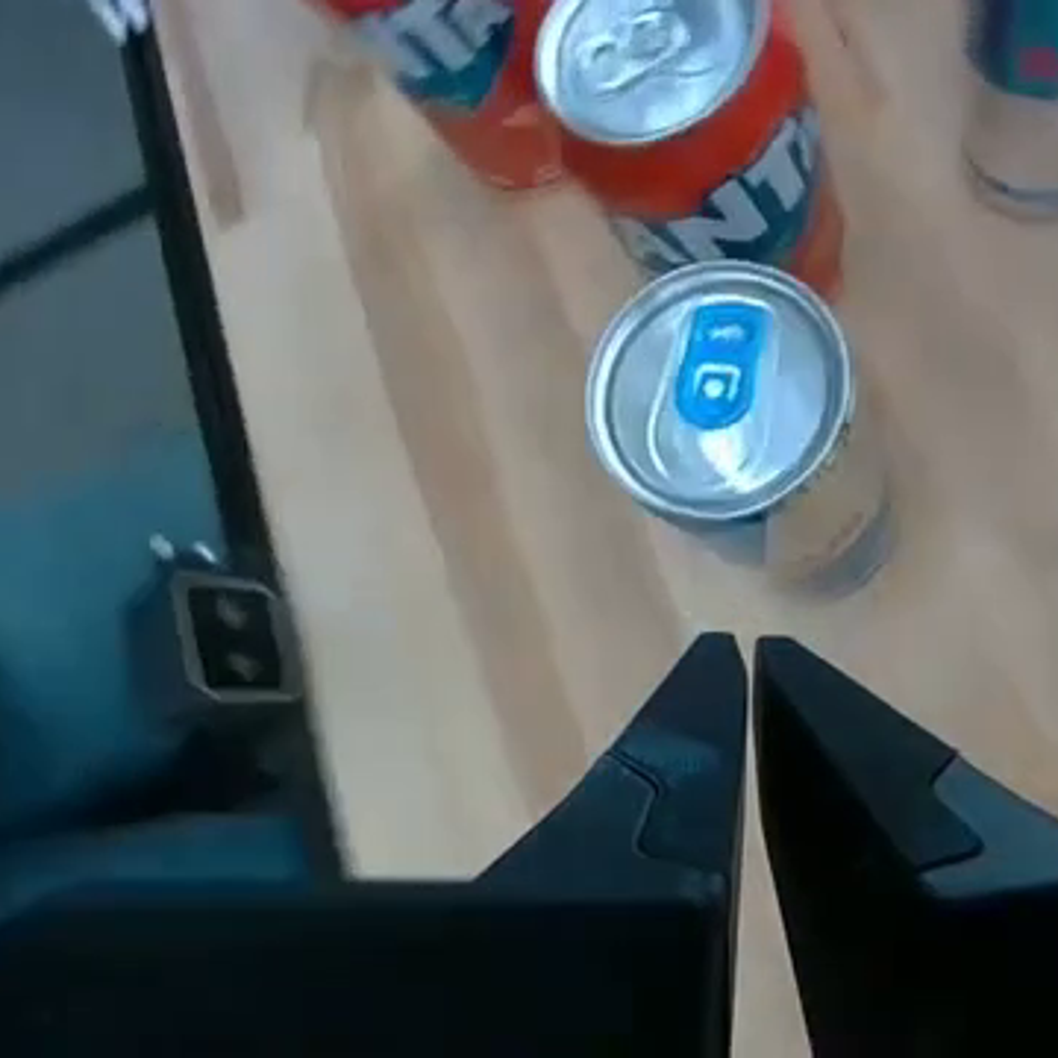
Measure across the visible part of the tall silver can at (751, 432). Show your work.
Actual span ≈ 4.9 cm
Endpoints: (614, 475), (859, 400)
Span in the image = √((859 - 614)² + (475 - 400)²) = 256 px
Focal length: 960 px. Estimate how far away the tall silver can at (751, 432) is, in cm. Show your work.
Depth = focal length × actual span / span in the image = 960 × 4.9 / 256 = 18.4 cm
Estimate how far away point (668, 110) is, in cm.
21.2
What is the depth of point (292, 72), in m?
0.411
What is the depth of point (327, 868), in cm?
33.1
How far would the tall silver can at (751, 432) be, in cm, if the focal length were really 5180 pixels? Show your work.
Depth = focal length × actual span / span in the image = 5180 × 4.9 / 256 = 99.1 cm
